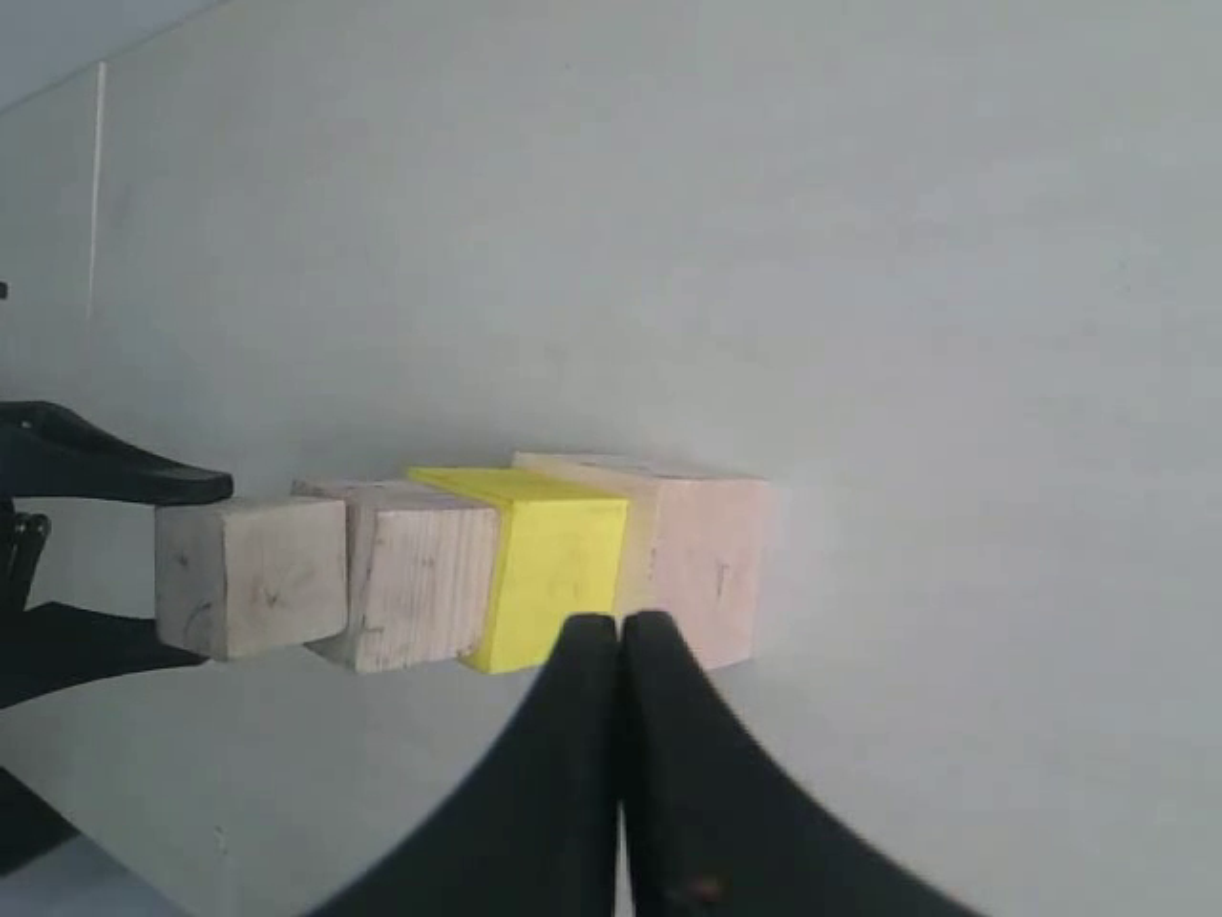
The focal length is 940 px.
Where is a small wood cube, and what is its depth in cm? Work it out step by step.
Pixel: (252, 574)
Edges: (157, 580), (344, 576)
Apparent size = sqrt((344 - 157)**2 + (580 - 576)**2) = 187 px
True size ~ 5.5 cm
Distance from the camera = focal length * true size / apparent size = 940 * 5.5 / 187 = 27.6 cm
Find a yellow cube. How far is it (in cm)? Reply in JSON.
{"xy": [562, 530], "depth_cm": 34.8}
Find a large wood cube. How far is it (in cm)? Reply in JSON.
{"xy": [694, 543], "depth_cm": 38.7}
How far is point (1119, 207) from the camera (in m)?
0.34
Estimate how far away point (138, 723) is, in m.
0.79
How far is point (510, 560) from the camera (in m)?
0.33
